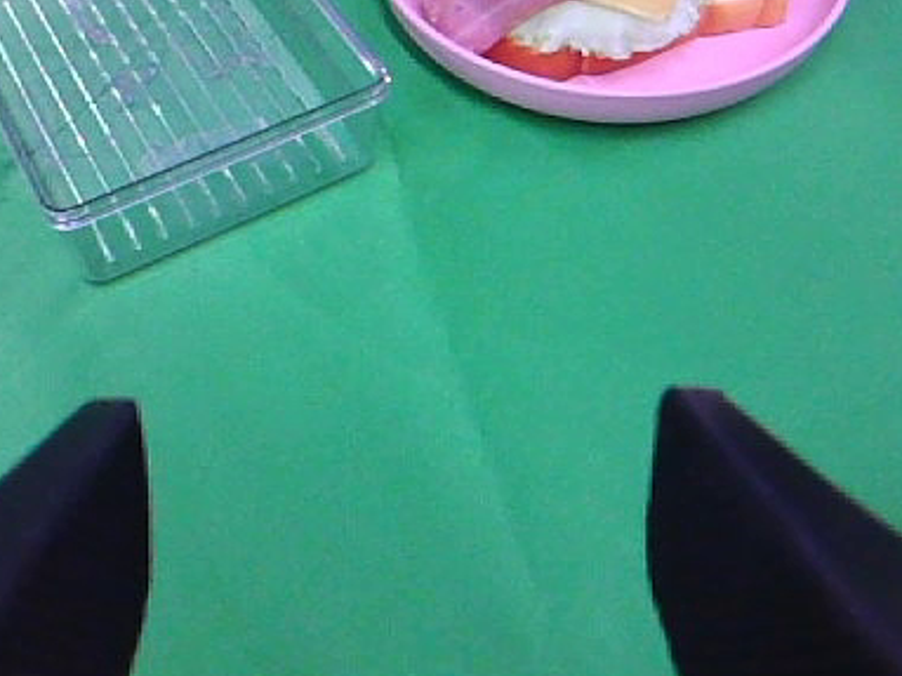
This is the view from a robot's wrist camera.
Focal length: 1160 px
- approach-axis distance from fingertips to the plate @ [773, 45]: 15.0 in
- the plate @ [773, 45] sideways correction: 6.6 in right
